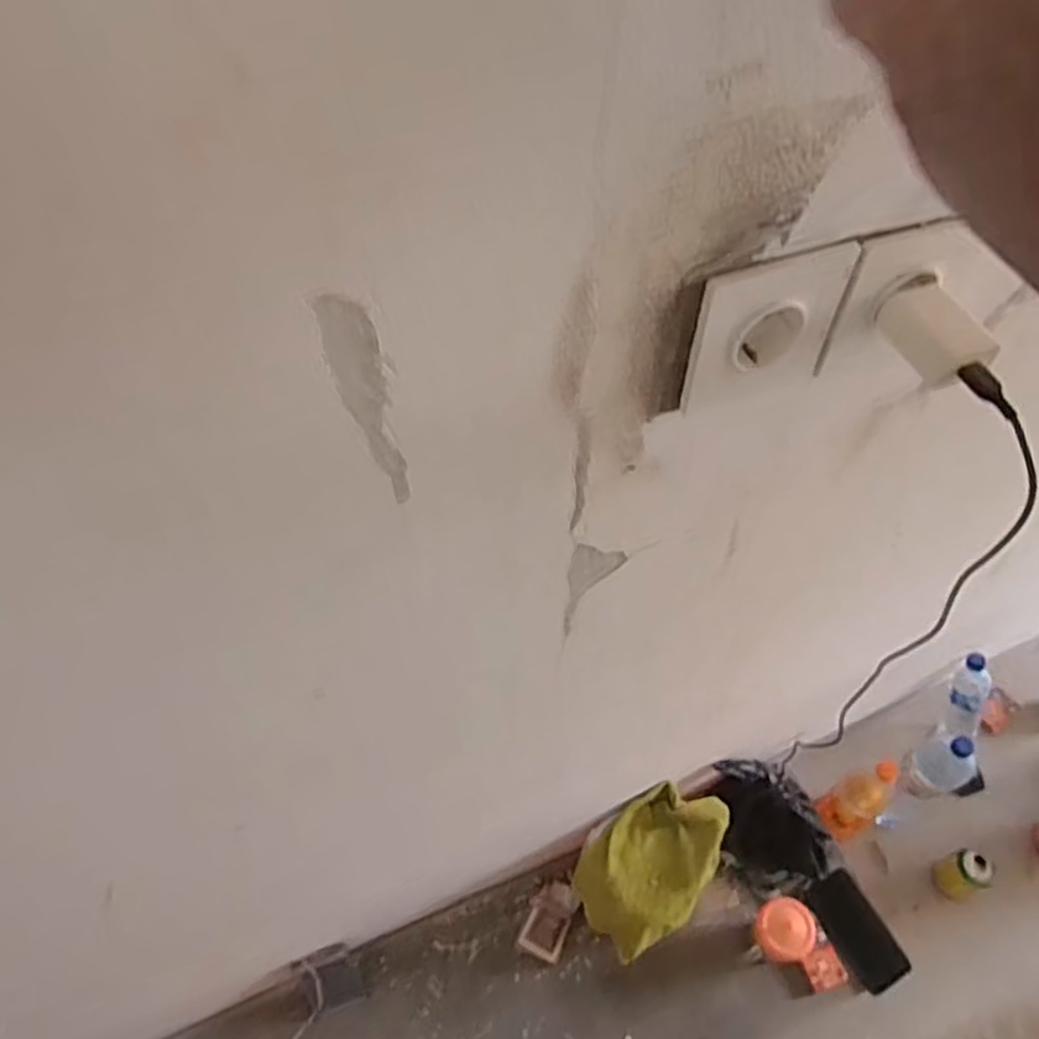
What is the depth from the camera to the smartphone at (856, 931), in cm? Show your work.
Opposite edges: (820, 877), (892, 986)
True size parallel to the image plane: about 19.6 cm
Size in pixels = sqrt((892 - 820)^2 + (986 - 877)^2) = 131 px
Focal length: about 770 px
Depth = focal length * true size / size in pixels = 770 * 19.6 / 131 = 115.2 cm
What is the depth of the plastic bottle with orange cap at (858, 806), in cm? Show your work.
Opposite edges: (823, 825), (901, 774)
True size parallel to the image plane: about 15.2 cm
Size in pixels = sqrt((901 - 823)^2 + (825 - 774)^2) = 93 px
Depth = focal length * true size / size in pixels = 770 * 15.2 / 93 = 125.8 cm
